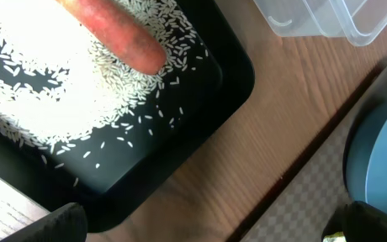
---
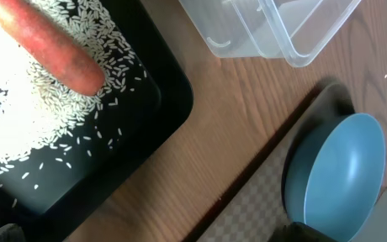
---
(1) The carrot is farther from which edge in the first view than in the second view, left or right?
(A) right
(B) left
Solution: B
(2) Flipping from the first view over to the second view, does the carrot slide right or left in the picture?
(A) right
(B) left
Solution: B
